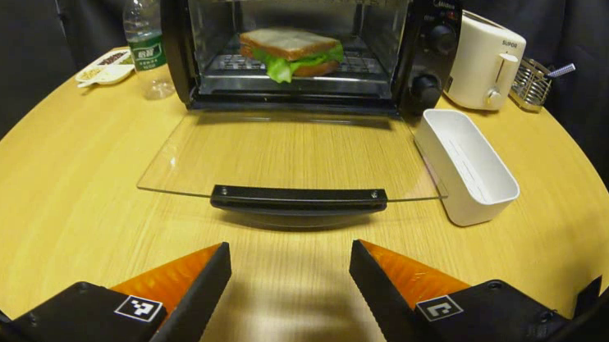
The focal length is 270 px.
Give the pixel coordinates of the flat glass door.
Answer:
[289,152]

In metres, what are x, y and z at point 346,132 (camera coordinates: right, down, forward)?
(0.049, -0.050, 0.297)

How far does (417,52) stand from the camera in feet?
0.770

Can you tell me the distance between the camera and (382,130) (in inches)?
11.78

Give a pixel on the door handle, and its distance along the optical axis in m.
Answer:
(298,198), 0.192 m

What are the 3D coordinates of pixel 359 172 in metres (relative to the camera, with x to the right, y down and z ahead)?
(0.054, 0.003, 0.255)

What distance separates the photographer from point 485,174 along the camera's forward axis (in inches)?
8.92

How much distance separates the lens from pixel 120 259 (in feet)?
0.581

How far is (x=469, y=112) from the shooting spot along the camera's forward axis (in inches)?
13.35

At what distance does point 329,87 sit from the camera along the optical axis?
0.290 metres

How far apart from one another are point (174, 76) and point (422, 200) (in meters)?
0.312

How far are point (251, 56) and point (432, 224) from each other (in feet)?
1.001

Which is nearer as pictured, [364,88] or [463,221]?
[463,221]

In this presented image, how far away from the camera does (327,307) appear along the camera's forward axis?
0.169m

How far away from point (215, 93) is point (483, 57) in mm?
367

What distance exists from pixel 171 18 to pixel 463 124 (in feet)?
1.152

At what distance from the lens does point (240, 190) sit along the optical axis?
19.3 centimetres

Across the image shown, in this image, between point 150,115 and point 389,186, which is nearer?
point 389,186

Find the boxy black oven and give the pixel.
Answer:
[305, 41]

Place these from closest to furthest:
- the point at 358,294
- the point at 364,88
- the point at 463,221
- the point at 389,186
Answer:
the point at 358,294 → the point at 463,221 → the point at 389,186 → the point at 364,88
